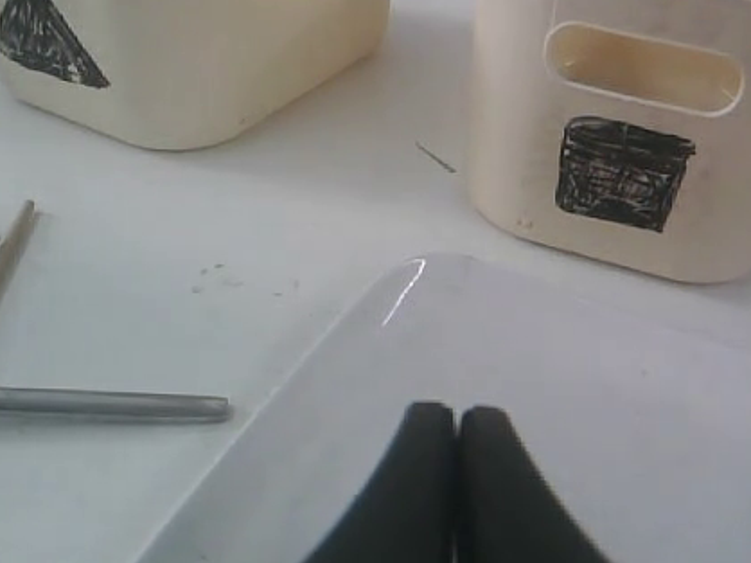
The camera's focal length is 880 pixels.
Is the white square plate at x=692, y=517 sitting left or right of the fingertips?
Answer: right
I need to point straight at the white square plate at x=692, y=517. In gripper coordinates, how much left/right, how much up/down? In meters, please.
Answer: right: 0.085 m, then down: 0.132 m
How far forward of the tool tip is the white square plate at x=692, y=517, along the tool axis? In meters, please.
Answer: 0.155 m
